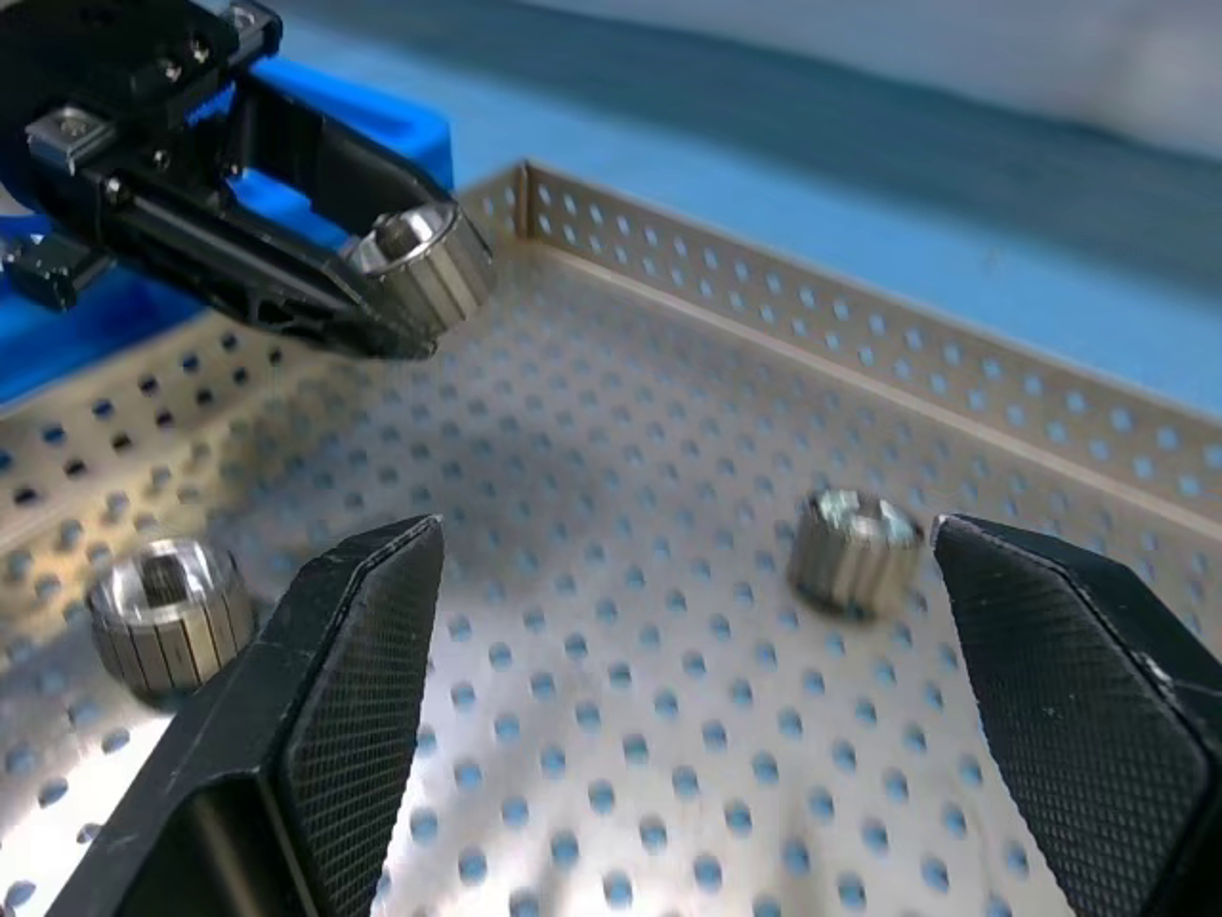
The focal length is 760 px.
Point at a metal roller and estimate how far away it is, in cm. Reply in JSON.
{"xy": [854, 554], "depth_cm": 21.0}
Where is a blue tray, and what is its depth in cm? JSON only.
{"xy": [83, 335], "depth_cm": 22.3}
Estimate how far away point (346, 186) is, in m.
0.212
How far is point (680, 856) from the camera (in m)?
0.170
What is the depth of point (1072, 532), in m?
0.247
